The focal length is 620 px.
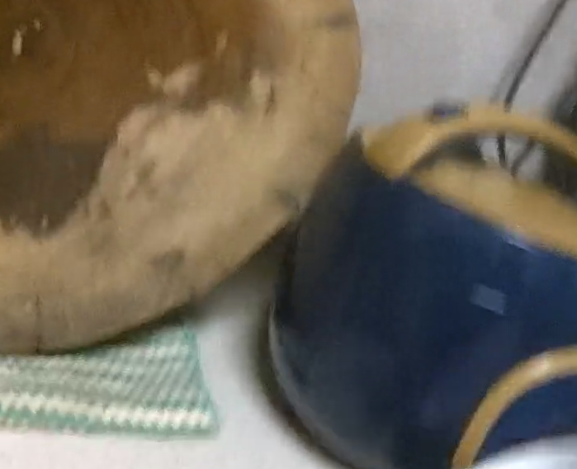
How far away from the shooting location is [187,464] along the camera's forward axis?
33.2cm

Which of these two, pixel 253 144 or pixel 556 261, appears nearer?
pixel 556 261

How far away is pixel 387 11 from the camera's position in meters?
0.443

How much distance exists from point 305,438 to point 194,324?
134mm

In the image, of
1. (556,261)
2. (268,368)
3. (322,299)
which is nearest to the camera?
(556,261)

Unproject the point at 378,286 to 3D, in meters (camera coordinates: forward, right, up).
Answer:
(0.299, 0.044, -0.025)

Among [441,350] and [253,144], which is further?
[253,144]

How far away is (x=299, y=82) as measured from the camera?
0.371 metres

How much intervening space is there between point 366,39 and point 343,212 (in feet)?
0.614

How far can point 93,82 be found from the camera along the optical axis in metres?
0.335

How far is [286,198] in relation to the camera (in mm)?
382

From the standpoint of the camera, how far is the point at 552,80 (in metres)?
0.505

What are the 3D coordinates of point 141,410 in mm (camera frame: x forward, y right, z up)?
(343, -89, -98)

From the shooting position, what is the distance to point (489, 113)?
1.033 ft

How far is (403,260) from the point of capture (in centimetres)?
29.1

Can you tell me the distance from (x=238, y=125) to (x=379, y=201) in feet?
0.357

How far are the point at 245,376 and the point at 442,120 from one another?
0.224 meters
